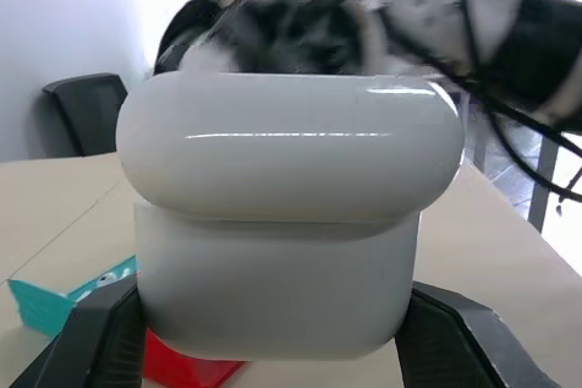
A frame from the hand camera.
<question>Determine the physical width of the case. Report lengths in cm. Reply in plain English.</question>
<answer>4.8 centimeters, roughly.</answer>
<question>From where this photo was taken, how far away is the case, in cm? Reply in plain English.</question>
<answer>Around 7.4 centimeters.</answer>
